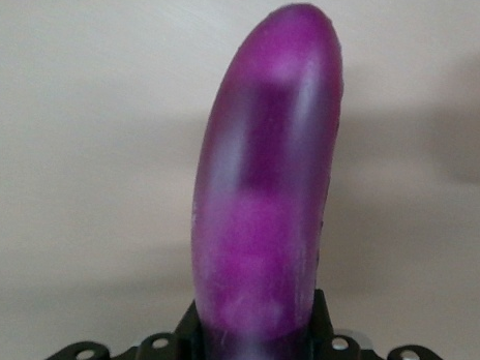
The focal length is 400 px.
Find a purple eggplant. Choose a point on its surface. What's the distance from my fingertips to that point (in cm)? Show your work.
Where the fingertips would meet: pixel (260, 310), depth ~ 16.4 cm
Purple eggplant: pixel (272, 128), depth ~ 9.8 cm
Ahead = object depth - fingertip depth = 9.8 - 16.4 = -6.6 cm
Right of the fingertips ~ 0.7 cm
Down from the fingertips ~ -7.0 cm
Distance = sqrt(ahead**2 + right**2 + down**2) = sqrt((-6.6)**2 + 0.7**2 + (-7.0)**2) = 9.6 cm
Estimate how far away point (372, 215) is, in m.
0.236
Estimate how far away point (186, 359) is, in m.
0.120
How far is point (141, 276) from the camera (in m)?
0.241
